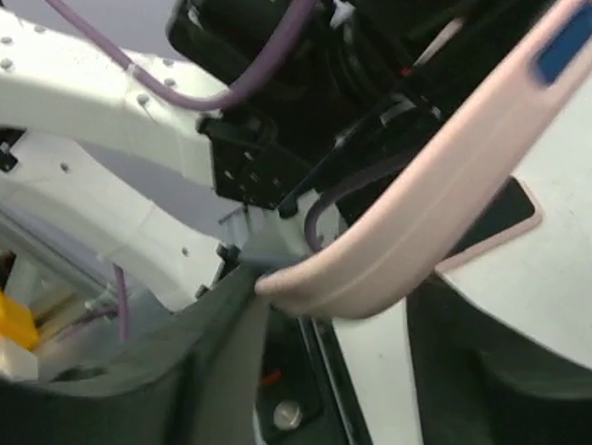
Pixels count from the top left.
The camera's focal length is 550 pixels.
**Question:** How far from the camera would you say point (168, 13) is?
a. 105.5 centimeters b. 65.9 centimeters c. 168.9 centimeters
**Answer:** b

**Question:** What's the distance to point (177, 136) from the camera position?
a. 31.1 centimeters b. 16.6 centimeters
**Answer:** a

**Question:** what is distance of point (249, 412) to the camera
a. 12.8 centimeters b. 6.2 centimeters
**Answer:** a

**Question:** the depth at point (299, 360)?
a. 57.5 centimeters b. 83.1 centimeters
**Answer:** a

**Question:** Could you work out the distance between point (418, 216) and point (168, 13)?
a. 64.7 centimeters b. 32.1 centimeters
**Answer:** a

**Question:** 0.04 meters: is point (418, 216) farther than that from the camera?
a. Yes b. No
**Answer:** a

